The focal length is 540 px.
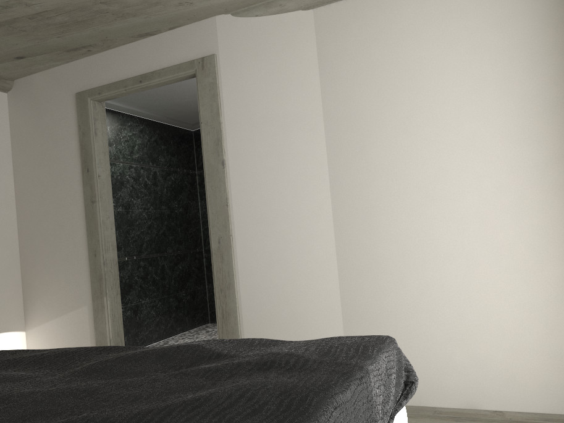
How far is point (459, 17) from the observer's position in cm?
315

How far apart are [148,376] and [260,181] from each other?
2300 mm

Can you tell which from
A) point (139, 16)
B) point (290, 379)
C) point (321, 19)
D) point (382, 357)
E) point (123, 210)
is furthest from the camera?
point (123, 210)

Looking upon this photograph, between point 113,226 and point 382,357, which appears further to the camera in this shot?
point 113,226

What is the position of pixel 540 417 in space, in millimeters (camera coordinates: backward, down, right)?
(-2863, 1161, 1443)

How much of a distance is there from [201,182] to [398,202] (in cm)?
502

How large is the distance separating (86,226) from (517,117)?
3.54m

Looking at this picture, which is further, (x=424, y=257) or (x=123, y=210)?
(x=123, y=210)

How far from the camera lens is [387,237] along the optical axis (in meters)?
3.44

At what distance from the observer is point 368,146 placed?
3.50m

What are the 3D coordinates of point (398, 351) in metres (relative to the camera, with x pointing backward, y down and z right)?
(-1.80, 0.48, 0.40)

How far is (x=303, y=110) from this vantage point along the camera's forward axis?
148 inches

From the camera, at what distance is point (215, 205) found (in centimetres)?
402

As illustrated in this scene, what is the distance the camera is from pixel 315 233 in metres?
3.71

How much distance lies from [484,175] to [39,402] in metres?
2.51

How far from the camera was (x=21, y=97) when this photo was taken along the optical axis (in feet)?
17.2

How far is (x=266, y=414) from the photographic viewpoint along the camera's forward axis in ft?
3.86

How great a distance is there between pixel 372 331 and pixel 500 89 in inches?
68.1

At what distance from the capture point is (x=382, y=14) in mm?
3437

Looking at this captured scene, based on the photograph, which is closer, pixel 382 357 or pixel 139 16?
pixel 382 357

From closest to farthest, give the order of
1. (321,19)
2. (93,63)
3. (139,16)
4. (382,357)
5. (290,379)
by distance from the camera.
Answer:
1. (290,379)
2. (382,357)
3. (321,19)
4. (139,16)
5. (93,63)

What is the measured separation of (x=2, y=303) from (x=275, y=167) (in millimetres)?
2888

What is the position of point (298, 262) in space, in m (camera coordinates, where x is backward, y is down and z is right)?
(-3.76, 0.35, 0.12)
